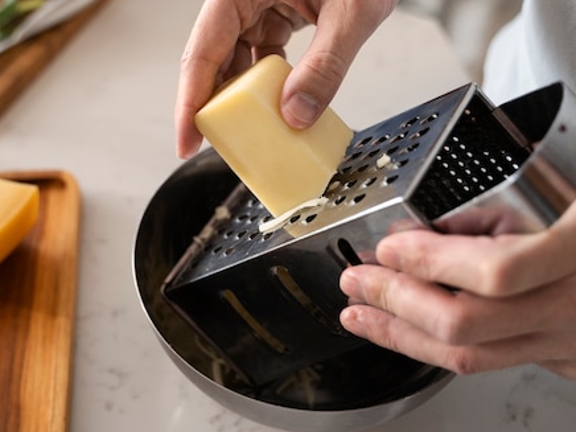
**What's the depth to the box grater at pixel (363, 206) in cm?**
Relative to the camera, the box grater at pixel (363, 206) sits at a depth of 64.0 cm.

